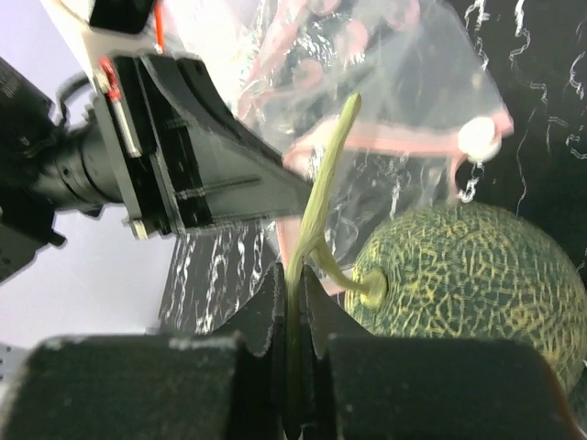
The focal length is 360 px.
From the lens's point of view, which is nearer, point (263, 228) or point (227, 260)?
point (263, 228)

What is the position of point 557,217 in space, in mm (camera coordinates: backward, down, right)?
(-277, -5, 203)

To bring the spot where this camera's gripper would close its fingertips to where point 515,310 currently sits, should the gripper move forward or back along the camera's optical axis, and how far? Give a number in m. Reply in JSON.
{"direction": "back", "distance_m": 0.024}

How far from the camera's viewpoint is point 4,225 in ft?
0.75

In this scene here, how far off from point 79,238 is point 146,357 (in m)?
0.90

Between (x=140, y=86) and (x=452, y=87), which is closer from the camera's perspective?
(x=140, y=86)

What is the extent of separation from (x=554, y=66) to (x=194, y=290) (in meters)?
0.66

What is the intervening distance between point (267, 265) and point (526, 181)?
36.6 cm

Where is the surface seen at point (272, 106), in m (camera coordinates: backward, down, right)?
(-0.657, -0.215, -0.045)

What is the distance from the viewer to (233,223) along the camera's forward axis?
20.8 cm

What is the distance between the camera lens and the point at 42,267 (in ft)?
2.47

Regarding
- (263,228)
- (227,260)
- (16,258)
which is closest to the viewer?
(16,258)

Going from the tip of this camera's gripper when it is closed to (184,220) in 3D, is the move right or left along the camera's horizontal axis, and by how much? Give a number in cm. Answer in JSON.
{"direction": "left", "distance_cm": 6.2}

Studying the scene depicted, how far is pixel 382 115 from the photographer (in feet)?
1.30

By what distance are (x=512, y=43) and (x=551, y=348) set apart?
1.089 ft

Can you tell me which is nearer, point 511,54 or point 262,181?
point 262,181

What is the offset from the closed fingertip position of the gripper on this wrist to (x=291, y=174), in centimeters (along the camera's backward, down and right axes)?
(-4.3, -4.6, -0.1)

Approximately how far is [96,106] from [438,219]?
182mm

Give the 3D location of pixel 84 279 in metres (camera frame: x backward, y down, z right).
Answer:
(-0.803, 0.124, -0.479)

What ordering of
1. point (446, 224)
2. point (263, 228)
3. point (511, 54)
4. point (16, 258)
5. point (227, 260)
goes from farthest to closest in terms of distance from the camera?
point (227, 260) → point (263, 228) → point (511, 54) → point (16, 258) → point (446, 224)

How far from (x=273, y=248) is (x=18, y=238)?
13.86 inches

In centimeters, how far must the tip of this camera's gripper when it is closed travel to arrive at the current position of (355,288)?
3.3

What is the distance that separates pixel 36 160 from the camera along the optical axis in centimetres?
23.0

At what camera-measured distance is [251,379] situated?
4.5cm

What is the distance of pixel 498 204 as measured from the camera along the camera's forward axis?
31.4 cm

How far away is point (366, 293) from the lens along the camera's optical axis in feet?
0.55

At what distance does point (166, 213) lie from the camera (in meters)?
0.21
